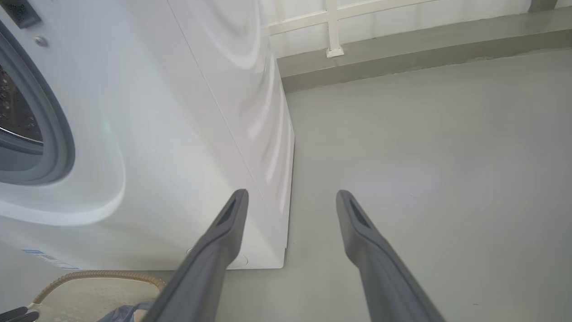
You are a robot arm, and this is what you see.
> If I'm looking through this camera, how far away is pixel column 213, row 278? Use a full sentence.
Pixel column 213, row 278 sits 6.5cm from the camera.
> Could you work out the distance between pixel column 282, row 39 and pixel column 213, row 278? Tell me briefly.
Straight-line distance, pixel column 282, row 39 to pixel column 213, row 278: 120.3cm.
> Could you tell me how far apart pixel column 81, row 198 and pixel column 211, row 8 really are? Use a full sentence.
Pixel column 81, row 198 and pixel column 211, row 8 are 32.7cm apart.
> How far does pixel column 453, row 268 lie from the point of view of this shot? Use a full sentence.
Seen from the camera, pixel column 453, row 268 lies at a depth of 37.2cm.
